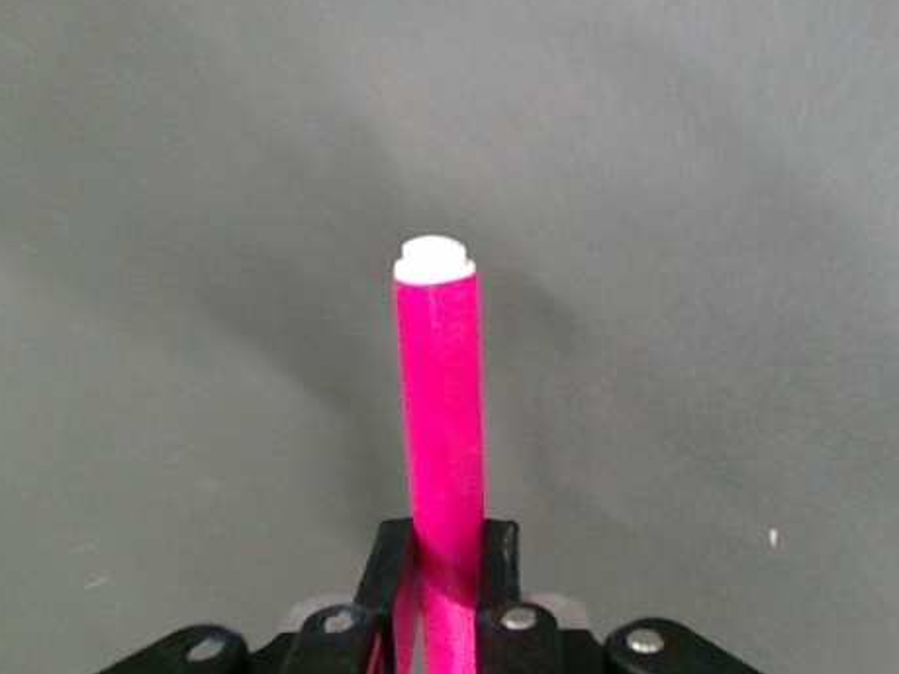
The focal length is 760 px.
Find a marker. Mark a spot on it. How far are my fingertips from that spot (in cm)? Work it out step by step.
Where the fingertips would meet: pixel (450, 599), depth ≈ 16.4 cm
Marker: pixel (437, 279), depth ≈ 13.1 cm
Ahead = object depth - fingertip depth = 13.1 - 16.4 = -3.3 cm
Right of the fingertips ≈ 0.0 cm
Down from the fingertips ≈ -6.8 cm
Distance = √(ahead² + right² + down²) = √((-3.3)² + 0.0² + (-6.8)²) = 7.6 cm
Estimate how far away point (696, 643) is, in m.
0.111
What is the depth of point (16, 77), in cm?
20.6
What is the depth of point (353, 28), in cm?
18.4
